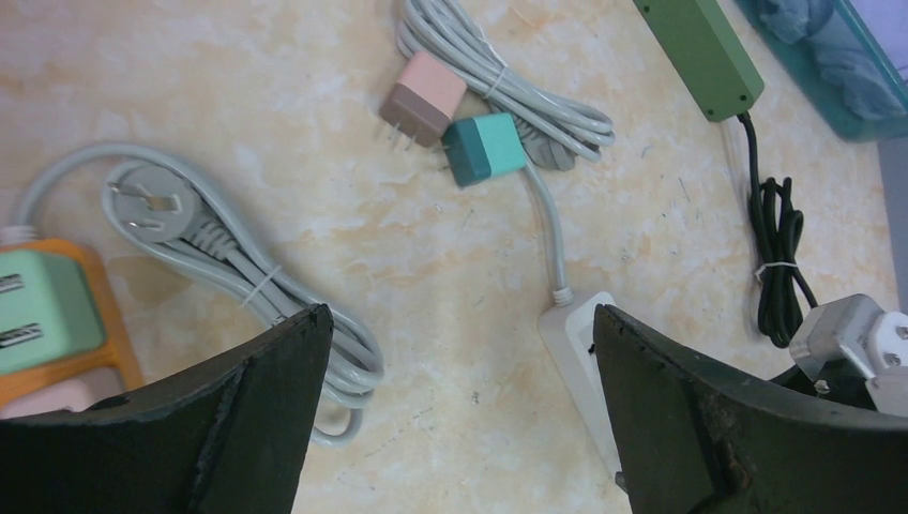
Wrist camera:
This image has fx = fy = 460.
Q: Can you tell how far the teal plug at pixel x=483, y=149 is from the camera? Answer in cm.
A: Looks like 30.1 cm.
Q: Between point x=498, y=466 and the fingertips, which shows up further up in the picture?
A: In the picture, the fingertips appear further up.
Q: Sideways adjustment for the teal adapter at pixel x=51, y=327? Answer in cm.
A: Around 14.1 cm left.
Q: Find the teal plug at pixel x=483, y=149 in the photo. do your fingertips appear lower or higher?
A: The fingertips are lower in the photo.
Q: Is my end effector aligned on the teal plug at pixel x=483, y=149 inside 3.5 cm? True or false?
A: False.
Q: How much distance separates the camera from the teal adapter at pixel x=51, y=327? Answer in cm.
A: About 15.8 cm.
